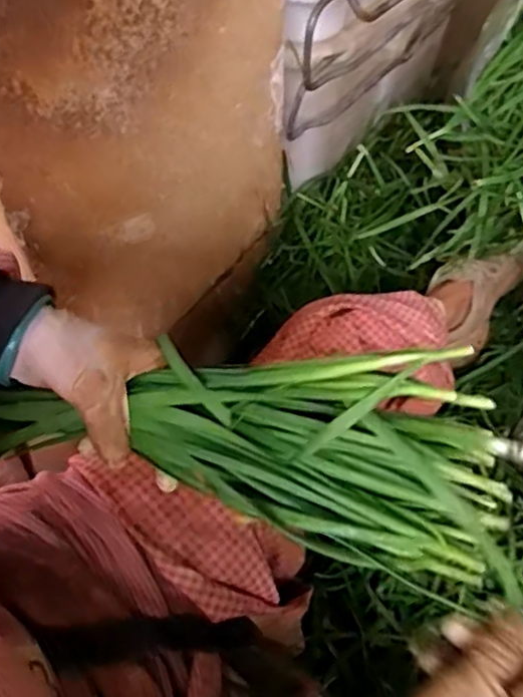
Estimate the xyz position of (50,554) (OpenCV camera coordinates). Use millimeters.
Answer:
(-154, 150, 467)

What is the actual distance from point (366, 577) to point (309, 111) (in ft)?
1.877

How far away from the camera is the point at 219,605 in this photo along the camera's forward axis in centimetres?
51.1

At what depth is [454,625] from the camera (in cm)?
35.3

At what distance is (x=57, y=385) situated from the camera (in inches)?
14.69

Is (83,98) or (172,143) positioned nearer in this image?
(83,98)

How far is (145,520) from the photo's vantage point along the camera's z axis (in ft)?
1.702

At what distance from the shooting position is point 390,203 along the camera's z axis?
3.133 feet

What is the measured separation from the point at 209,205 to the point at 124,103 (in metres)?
0.206

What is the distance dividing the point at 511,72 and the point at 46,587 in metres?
0.755

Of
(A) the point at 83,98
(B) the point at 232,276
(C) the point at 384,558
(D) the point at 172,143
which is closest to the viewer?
(C) the point at 384,558

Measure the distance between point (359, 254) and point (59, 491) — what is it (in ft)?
1.861

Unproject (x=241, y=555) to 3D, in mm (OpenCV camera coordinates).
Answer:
(-17, 175, 542)

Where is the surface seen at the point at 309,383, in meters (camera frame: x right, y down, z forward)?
(0.027, 0.020, 0.366)

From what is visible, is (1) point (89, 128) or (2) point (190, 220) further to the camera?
(2) point (190, 220)

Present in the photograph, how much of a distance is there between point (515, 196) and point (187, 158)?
390 millimetres

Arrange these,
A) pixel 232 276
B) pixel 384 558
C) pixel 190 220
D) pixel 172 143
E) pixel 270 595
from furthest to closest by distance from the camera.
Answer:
pixel 232 276 > pixel 190 220 > pixel 172 143 > pixel 270 595 > pixel 384 558

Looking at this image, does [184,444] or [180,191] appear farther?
[180,191]

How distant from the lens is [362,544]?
37.7 centimetres

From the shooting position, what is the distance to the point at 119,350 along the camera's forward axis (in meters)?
0.395

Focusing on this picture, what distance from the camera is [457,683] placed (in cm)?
32.2

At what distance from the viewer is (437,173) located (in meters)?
0.820
